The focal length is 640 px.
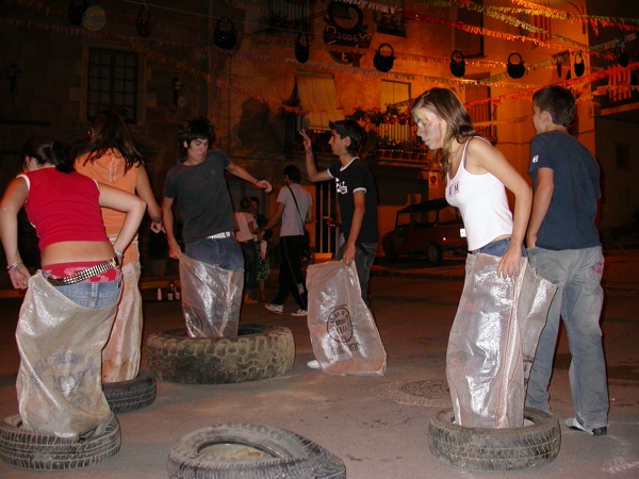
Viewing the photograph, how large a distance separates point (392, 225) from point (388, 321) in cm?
1697

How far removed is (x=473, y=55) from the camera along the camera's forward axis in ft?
87.0

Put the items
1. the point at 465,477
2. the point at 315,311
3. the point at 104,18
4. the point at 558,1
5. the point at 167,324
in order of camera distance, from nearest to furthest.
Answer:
the point at 465,477, the point at 315,311, the point at 167,324, the point at 104,18, the point at 558,1

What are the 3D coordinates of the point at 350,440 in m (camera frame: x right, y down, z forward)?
(0.17, 1.09, 3.47)

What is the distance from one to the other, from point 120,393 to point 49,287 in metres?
1.27

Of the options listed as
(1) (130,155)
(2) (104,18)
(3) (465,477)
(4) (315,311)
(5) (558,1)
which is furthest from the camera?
(5) (558,1)

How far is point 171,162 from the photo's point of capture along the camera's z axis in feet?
66.4

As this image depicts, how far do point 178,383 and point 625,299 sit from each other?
7.60m

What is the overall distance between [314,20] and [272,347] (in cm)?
1976

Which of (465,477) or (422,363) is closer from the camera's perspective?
(465,477)

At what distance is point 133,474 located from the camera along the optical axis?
119 inches

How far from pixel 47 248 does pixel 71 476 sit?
108 cm

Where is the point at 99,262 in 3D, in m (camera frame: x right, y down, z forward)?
(-1.08, 0.11, 3.14)

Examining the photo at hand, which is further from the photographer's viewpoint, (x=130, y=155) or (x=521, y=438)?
(x=130, y=155)

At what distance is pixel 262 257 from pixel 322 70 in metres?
13.6

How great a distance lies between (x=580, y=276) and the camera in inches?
139

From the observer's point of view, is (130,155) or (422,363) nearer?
(130,155)

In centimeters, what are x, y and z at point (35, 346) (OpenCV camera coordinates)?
(-133, 50, 299)

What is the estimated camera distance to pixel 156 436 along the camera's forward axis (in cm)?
357

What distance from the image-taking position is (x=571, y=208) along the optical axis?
360 cm

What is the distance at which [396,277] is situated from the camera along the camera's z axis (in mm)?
16078

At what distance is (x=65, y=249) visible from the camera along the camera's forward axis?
10.1 ft

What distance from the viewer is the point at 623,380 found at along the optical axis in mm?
4809
